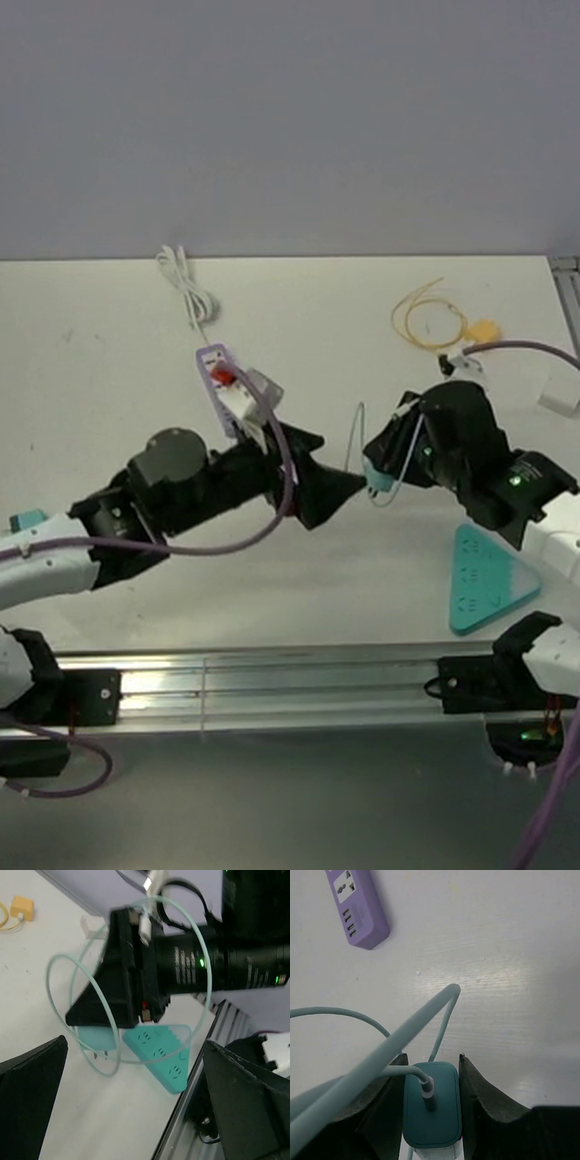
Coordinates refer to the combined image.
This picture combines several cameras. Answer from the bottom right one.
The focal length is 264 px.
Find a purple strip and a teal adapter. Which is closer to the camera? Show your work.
Purple strip: pixel (357, 907), depth ≈ 33.4 cm
Teal adapter: pixel (431, 1114), depth ≈ 12.4 cm
Comparison: 12.4 < 33.4
Closer: teal adapter
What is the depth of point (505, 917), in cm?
27.3
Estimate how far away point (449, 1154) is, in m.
0.132
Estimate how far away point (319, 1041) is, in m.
0.442
